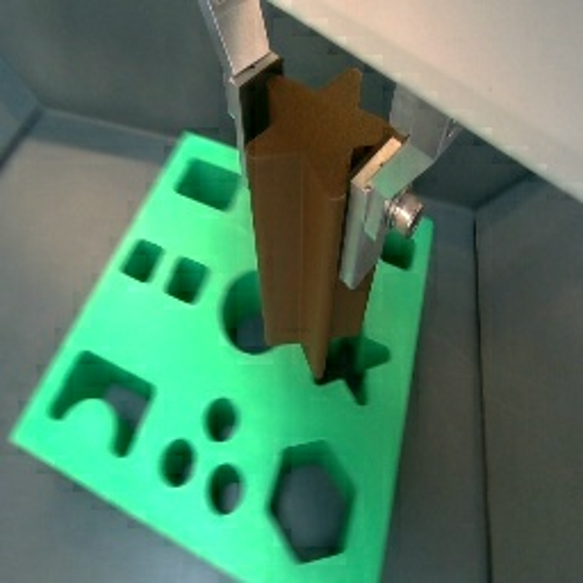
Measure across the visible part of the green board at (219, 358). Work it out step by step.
Actual size ~ 22.5 cm
Opposite edges: (86, 309), (402, 426)
Apparent size = sqrt((402 - 86)**2 + (426 - 309)**2) = 337 px
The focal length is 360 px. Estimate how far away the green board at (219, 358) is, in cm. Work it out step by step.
Depth = focal length * actual size / apparent size = 360 * 22.5 / 337 = 24.0 cm
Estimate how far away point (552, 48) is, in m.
0.058
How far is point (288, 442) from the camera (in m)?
0.218
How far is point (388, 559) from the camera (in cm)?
23.8
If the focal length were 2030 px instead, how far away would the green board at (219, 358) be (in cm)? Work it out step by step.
Depth = focal length * actual size / apparent size = 2030 * 22.5 / 337 = 135.5 cm
